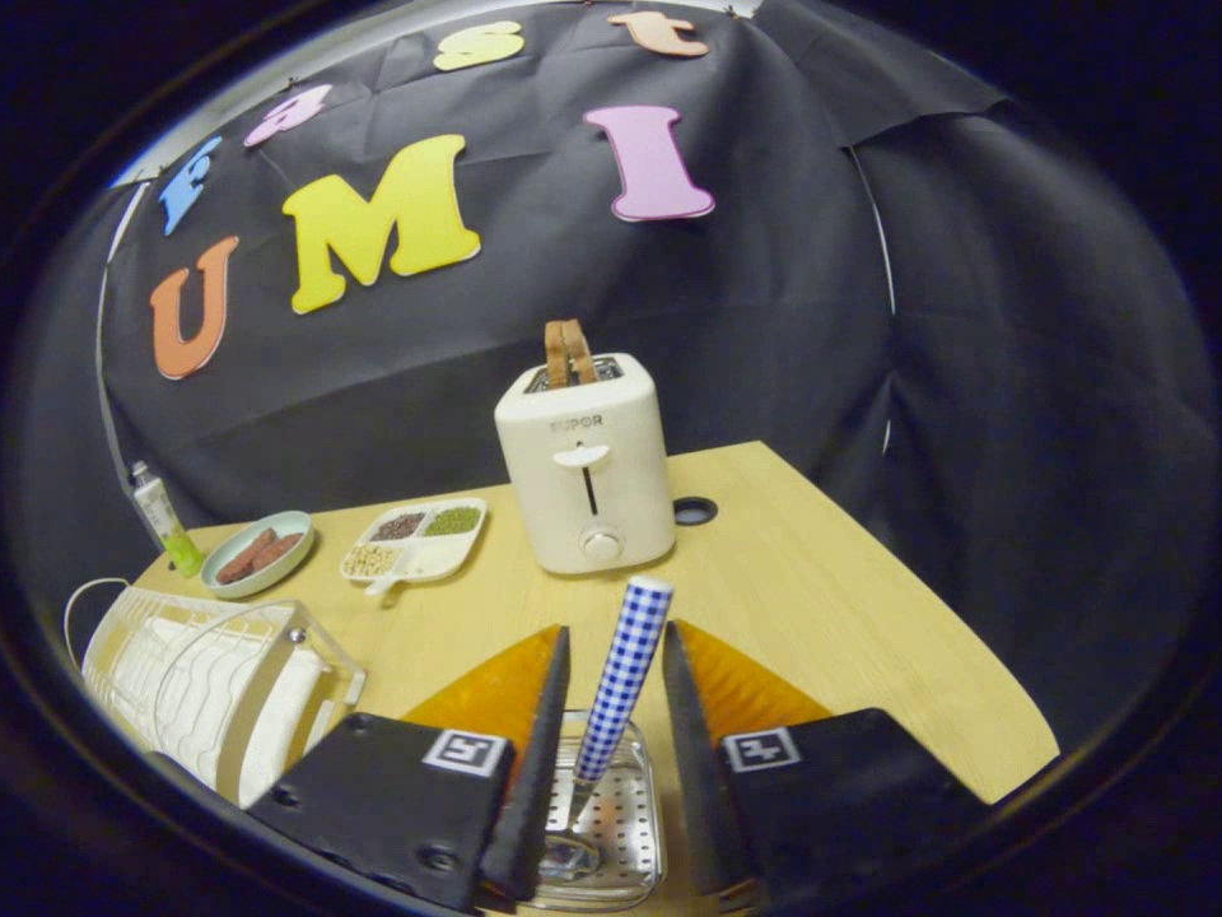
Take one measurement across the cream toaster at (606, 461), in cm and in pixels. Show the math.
Physical size ≈ 11.4 cm
Endpoints: (511, 480), (664, 450)
Size in pixels = √((664 - 511)² + (480 - 450)²) = 156 px
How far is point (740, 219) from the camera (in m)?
0.519
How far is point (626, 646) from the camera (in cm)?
10.0
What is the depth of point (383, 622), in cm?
29.5
